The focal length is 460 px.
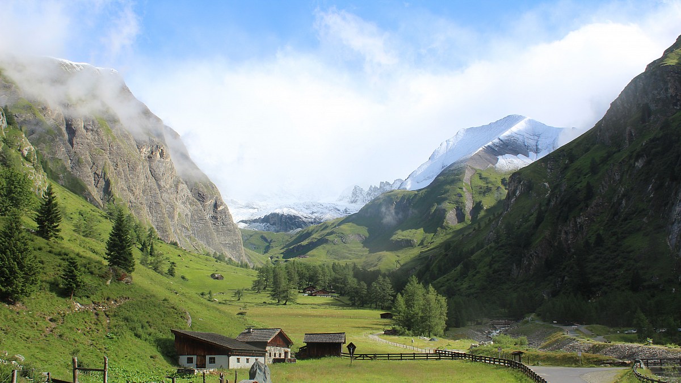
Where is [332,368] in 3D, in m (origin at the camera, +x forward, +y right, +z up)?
(59.75, -1.00, -23.22)

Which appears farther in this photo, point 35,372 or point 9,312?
point 9,312

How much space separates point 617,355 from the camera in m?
63.4

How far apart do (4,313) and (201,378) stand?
20340 millimetres

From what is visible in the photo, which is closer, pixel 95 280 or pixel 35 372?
pixel 35 372

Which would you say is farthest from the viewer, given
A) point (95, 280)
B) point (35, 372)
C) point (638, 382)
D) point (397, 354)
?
point (397, 354)

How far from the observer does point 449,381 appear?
4812 cm

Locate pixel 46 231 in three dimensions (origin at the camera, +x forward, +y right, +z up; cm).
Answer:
(6462, -4165, -563)

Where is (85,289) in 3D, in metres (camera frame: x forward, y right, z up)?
(54.56, -30.48, -11.69)

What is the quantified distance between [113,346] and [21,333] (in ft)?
28.7

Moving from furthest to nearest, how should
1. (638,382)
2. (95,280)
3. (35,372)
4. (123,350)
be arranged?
(95,280) → (123,350) → (638,382) → (35,372)

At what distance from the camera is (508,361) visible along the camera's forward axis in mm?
57406

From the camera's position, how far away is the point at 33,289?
48.9m

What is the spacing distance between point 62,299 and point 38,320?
5.42 m

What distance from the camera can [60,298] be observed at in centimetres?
5153

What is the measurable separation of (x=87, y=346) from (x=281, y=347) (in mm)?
32618

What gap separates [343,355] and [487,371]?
90.1 ft

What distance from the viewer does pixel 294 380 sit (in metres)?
48.2

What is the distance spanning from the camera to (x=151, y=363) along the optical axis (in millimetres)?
49906

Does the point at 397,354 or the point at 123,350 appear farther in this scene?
the point at 397,354

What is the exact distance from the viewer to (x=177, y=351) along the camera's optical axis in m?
55.7

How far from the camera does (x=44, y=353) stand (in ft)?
137

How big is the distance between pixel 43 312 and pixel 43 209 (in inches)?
853
